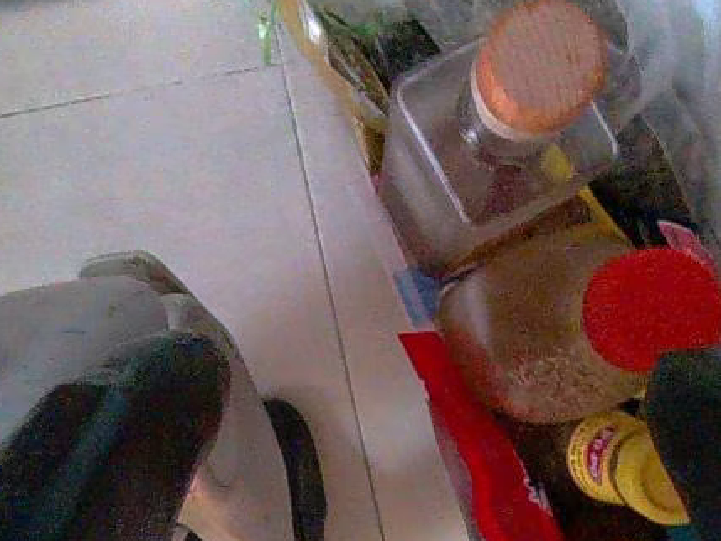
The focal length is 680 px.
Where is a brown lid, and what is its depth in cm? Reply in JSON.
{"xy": [540, 63], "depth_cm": 15.5}
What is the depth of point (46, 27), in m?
0.602
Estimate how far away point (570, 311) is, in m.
0.193
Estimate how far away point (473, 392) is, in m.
0.230
